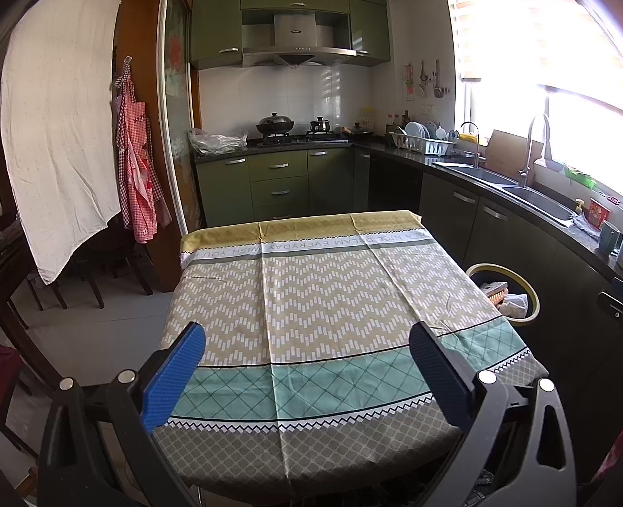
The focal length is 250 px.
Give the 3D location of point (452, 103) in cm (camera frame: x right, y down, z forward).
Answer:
(103.1, -108.6, 134.8)

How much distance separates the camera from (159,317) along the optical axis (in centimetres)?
131.8

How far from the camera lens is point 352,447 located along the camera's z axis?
20.6 centimetres

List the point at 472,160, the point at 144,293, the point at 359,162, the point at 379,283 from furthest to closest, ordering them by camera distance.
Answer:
1. the point at 359,162
2. the point at 144,293
3. the point at 472,160
4. the point at 379,283

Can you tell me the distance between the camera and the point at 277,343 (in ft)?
1.11

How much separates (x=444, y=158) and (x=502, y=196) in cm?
78.5

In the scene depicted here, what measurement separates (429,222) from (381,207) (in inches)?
20.16

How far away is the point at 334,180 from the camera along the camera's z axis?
2014mm

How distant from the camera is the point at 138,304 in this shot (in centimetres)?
141.0

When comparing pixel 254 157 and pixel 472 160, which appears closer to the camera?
pixel 472 160

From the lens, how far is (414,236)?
0.61 metres

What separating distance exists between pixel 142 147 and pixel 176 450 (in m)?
1.36

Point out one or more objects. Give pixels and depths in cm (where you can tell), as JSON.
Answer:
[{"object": "white sheet", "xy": [55, 125]}, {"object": "table", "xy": [321, 298], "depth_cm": 42.4}]

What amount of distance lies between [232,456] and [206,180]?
1.88 metres

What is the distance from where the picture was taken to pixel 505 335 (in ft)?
1.01

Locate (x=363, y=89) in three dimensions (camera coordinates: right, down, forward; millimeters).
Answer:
(547, -1691, 2112)

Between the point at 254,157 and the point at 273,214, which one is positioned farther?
the point at 273,214

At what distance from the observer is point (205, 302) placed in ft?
1.37
